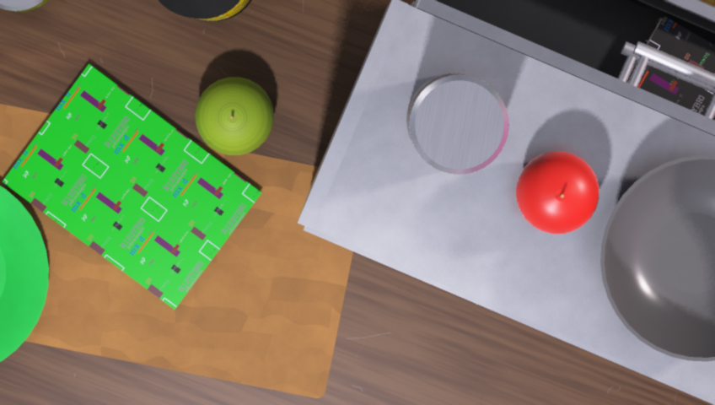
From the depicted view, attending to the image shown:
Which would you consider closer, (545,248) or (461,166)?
(461,166)

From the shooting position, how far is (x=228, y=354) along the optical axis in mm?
2121

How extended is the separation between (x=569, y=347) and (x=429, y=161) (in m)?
0.59

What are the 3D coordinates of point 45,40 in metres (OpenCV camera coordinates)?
(-0.308, -0.160, 2.098)

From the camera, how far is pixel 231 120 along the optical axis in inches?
80.06

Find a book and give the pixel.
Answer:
(131, 186)

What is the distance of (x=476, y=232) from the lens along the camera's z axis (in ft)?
5.55

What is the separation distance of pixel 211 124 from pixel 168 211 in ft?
0.37

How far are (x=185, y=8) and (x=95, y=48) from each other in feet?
0.89

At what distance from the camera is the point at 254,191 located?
2.10 metres

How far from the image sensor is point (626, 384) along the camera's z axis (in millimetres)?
2122

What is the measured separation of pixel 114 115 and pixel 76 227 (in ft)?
0.39

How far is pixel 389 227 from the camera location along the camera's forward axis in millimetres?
1692

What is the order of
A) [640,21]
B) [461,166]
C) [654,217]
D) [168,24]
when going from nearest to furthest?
[461,166], [654,217], [640,21], [168,24]

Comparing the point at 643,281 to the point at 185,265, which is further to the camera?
the point at 185,265

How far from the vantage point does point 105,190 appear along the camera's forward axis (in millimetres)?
2099

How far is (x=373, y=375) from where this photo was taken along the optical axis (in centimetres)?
212.2

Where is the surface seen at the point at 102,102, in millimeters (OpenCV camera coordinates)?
(-251, -98, 2093)
